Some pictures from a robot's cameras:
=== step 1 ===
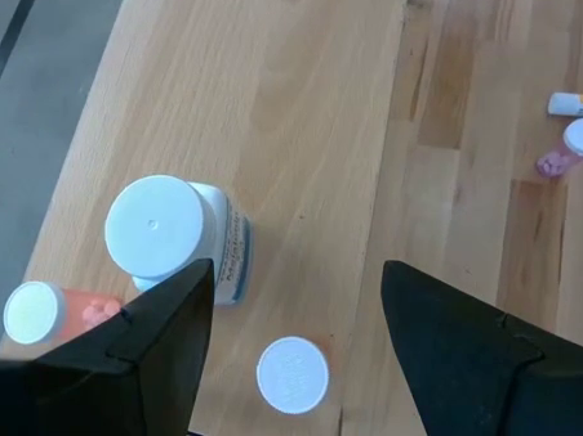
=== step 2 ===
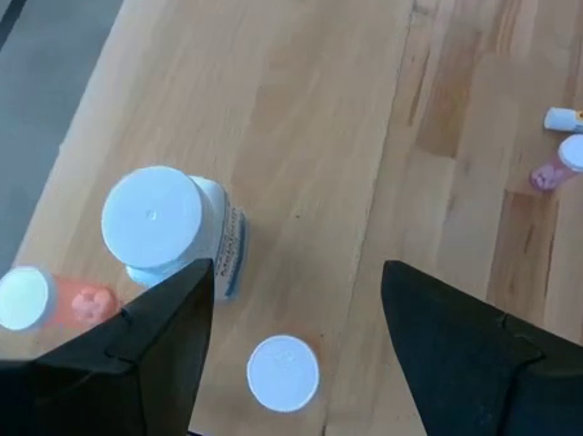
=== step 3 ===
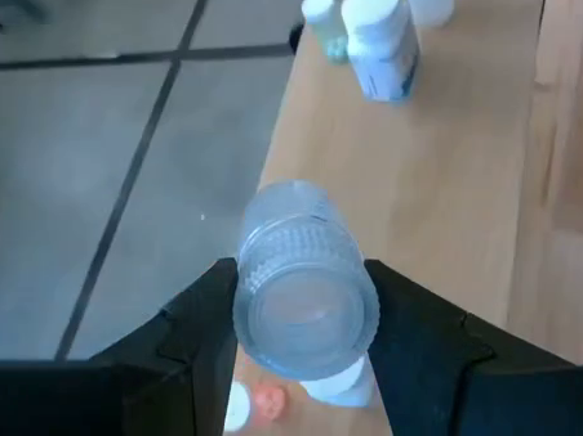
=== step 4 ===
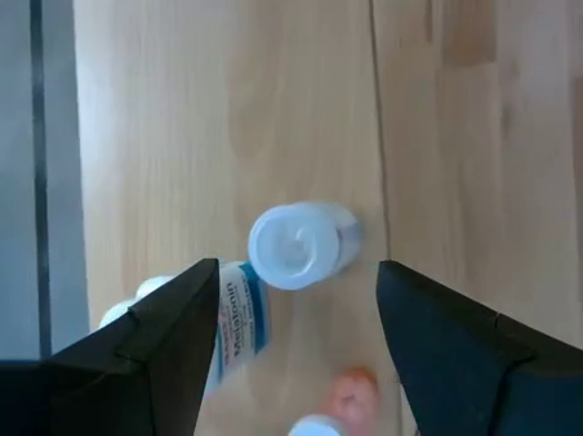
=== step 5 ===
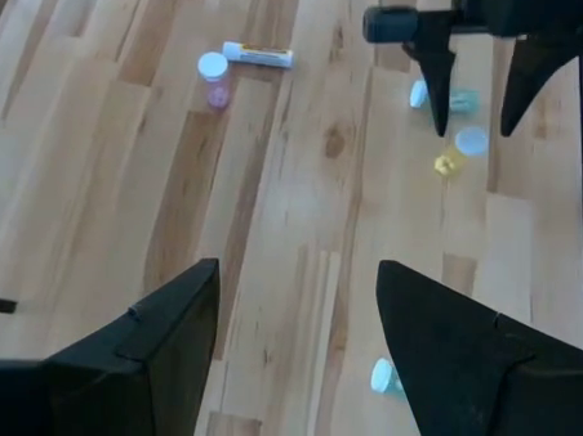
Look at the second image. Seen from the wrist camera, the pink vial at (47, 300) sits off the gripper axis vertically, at four centimetres down.
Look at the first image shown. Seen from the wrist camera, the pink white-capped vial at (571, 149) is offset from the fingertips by twenty-one centimetres to the right.
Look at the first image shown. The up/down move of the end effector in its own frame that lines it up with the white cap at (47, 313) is five centimetres down.
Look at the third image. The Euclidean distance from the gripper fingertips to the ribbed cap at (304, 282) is two centimetres.
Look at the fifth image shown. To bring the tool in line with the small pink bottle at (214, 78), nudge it left.
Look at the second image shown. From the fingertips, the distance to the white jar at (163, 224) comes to six centimetres.
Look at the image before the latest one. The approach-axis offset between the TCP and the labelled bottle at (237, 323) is six centimetres.
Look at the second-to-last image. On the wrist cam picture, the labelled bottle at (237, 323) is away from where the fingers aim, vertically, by five centimetres down.
